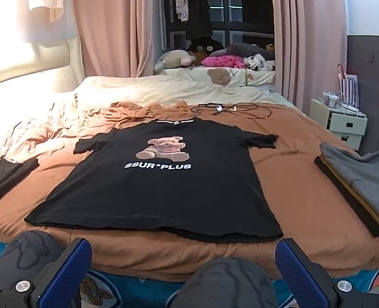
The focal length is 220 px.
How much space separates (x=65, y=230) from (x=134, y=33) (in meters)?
1.682

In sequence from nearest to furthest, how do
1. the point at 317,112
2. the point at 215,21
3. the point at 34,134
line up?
the point at 34,134 < the point at 317,112 < the point at 215,21

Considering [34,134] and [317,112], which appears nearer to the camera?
[34,134]

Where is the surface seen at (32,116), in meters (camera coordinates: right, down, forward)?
(-0.739, -0.198, 0.870)

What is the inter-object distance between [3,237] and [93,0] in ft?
6.506

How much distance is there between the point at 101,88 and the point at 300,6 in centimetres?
177.1

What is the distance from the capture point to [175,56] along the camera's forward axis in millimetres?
1867

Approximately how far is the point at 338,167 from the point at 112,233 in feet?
1.799

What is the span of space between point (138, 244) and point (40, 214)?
0.810 ft

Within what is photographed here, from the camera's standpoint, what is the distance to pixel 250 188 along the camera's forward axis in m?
0.479

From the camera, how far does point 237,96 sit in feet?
4.525

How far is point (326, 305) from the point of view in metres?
0.058

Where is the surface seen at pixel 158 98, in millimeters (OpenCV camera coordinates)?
(-176, -324, 1275)

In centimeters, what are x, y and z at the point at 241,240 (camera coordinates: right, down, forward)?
(8.8, 14.3, 35.2)

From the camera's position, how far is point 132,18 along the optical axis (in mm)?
1543

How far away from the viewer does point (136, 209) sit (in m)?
0.420

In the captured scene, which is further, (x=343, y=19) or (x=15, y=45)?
(x=343, y=19)

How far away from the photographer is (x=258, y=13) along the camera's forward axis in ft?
7.721

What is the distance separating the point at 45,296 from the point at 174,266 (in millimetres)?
320

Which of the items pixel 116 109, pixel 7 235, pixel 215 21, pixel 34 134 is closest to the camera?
pixel 7 235

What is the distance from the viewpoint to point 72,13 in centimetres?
151.5

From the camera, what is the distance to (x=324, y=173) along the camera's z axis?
535 millimetres
